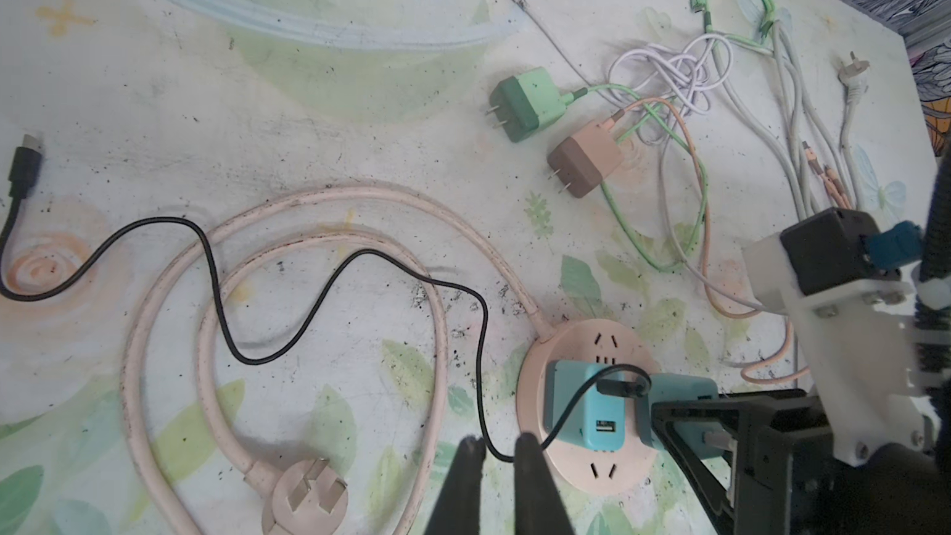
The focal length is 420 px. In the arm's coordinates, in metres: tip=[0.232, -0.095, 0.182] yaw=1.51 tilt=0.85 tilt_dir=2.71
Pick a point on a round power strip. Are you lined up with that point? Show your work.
Round power strip: pixel (603, 473)
Where the gripper would land if it went straight down: (385, 406)
Gap right in the picture ≈ 0.131 m
Gap up in the picture ≈ -0.039 m
Picture right, in the arm's axes = (cos(yaw), sin(yaw)) = (cos(1.51), sin(1.51)) = (0.061, 0.998)
Picture up, in the arm's axes = (-sin(yaw), cos(yaw)) = (-0.998, 0.061)
Move = gap right · picture right + gap up · picture up = 0.131 · (0.061, 0.998) + (-0.039) · (-0.998, 0.061) = (0.047, 0.128) m
Target = tip + move = (0.232, -0.095) + (0.047, 0.128) = (0.279, 0.033) m
Distance to move = √(0.047² + 0.128²) = 0.136 m
Lined up (within 0.02 m)? 0.136 ≥ 0.02, so no
